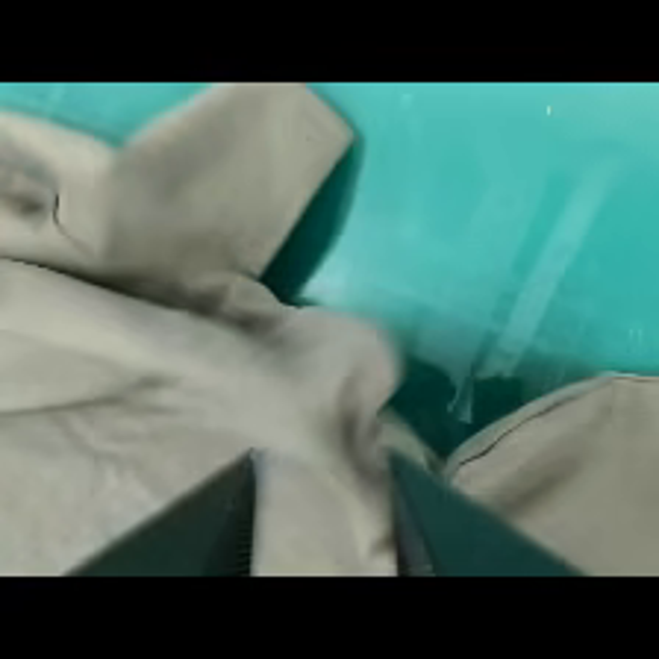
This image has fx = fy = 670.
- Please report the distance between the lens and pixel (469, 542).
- Depth: 11.5 cm.
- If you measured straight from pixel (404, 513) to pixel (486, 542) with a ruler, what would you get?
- Roughly 3.2 cm.
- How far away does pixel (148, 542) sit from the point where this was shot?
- 11.5 cm.
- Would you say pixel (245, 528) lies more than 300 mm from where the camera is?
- no
